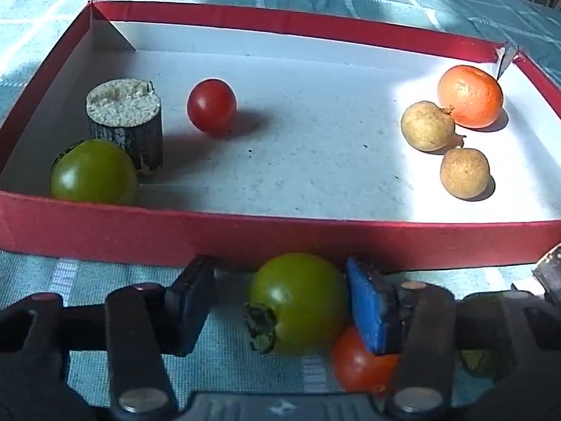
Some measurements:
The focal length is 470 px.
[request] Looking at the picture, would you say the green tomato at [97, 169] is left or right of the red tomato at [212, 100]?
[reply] Left
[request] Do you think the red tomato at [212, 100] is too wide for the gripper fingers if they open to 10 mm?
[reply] Yes
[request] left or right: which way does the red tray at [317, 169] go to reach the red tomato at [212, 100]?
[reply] Left
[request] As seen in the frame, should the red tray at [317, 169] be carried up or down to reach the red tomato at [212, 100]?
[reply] Up
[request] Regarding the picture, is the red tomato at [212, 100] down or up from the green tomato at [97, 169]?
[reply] Up
